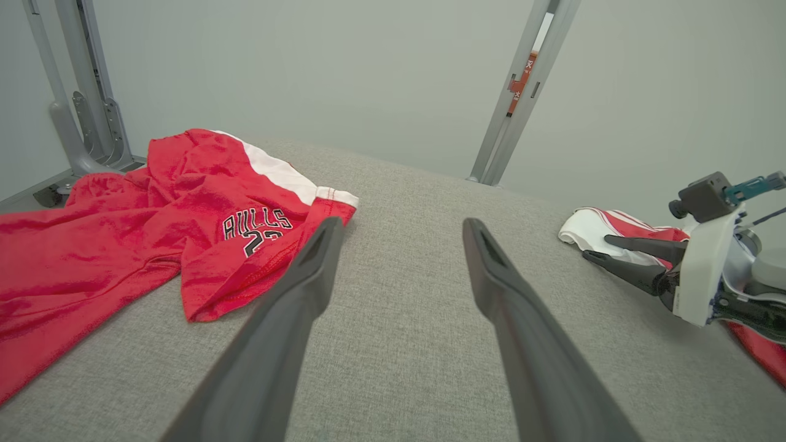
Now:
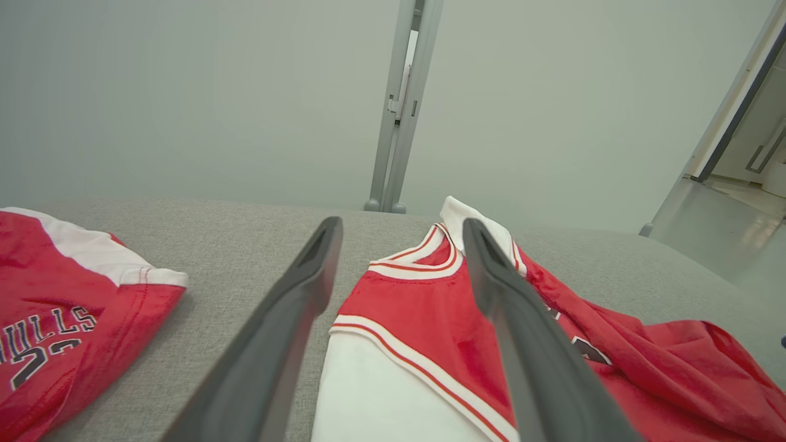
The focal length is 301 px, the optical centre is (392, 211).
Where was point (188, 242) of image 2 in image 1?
[342, 180]
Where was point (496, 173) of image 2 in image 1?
[610, 169]
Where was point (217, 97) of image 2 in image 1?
[352, 63]
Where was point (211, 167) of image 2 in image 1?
[336, 126]
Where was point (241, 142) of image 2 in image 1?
[365, 106]
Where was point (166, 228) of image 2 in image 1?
[323, 167]
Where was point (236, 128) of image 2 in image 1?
[363, 93]
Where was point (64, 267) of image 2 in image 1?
[261, 181]
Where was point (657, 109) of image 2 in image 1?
out of view
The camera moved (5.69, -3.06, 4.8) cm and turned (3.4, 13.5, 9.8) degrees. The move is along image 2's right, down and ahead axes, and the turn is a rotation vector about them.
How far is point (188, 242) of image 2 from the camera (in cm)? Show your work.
Match in image 1: (342, 180)
Lens distortion: small
With the camera's turn undone = (342, 180) rotated by (-3.4, -13.5, -9.8) degrees = (262, 212)
Disparity in x = 262 - 188 = 74 px
Pixels from centre = 262 - 392 = -130 px
Depth = (focal length * move right - pixels from centre * move ahead) / disparity = (301 * 5.69 - (-130) * 4.8) / 74 = (1712.69 - (-624)) / 74 = 2336.69 / 74 = 31.6 cm
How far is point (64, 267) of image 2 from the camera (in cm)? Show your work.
Match in image 1: (261, 181)
Lens distortion: too large to triangulate
Depth by eye: about 23.1 cm
